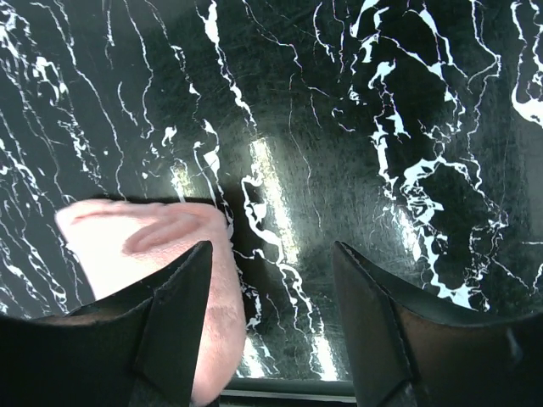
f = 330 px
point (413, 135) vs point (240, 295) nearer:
point (413, 135)
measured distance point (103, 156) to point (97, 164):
0.6 in
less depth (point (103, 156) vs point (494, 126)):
point (494, 126)
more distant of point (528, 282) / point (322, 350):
point (322, 350)
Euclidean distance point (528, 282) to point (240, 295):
9.3 in
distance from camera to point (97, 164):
13.6 in
